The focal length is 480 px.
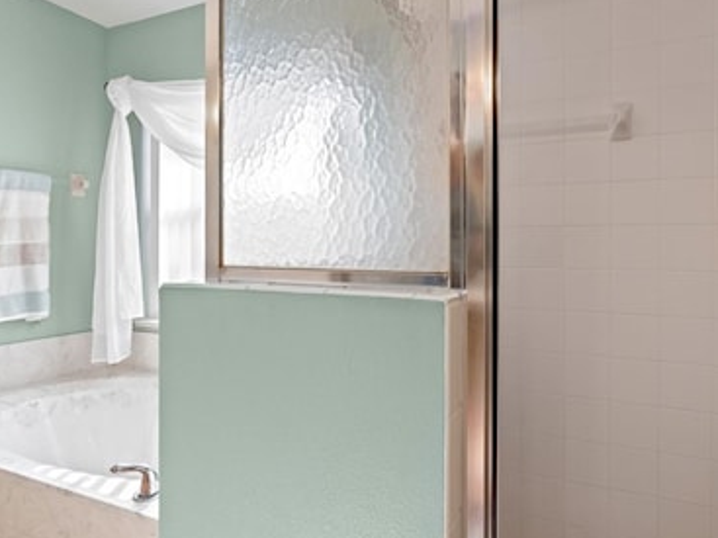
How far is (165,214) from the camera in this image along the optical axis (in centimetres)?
275

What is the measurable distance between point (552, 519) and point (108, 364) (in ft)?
7.32

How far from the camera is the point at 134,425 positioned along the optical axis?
2.44 meters

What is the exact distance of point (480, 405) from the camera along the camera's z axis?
2.00 ft

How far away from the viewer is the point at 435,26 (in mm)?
624

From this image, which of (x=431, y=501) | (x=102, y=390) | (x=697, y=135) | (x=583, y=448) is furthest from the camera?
(x=102, y=390)

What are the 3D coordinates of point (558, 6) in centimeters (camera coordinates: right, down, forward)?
(70, -92, 156)

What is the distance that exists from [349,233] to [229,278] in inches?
9.2

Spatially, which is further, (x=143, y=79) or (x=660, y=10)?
(x=143, y=79)

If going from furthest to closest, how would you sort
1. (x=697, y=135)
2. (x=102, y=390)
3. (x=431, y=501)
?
1. (x=102, y=390)
2. (x=697, y=135)
3. (x=431, y=501)

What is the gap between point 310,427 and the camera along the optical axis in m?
0.68

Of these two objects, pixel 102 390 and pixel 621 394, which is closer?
pixel 621 394

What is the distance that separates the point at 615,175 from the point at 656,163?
13 centimetres

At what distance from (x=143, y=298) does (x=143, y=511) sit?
165cm

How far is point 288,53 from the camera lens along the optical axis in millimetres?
757

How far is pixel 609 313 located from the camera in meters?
1.52

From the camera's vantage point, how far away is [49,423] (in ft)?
7.51

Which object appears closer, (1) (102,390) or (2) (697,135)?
(2) (697,135)

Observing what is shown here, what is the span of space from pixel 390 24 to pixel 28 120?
8.07ft

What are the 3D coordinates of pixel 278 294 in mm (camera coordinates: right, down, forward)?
(-104, 34, 705)

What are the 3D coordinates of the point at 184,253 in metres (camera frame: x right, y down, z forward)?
(-0.87, -0.09, 2.69)

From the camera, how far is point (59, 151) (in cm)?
266

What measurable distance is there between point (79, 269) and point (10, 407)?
80 cm
